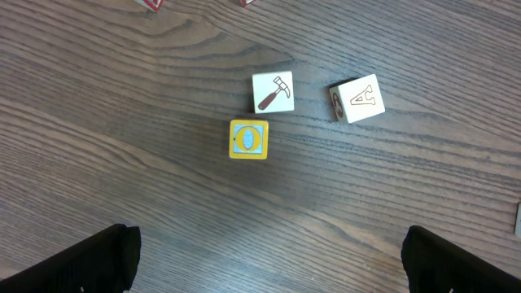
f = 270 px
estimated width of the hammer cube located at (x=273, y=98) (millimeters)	29
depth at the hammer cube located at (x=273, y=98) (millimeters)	201
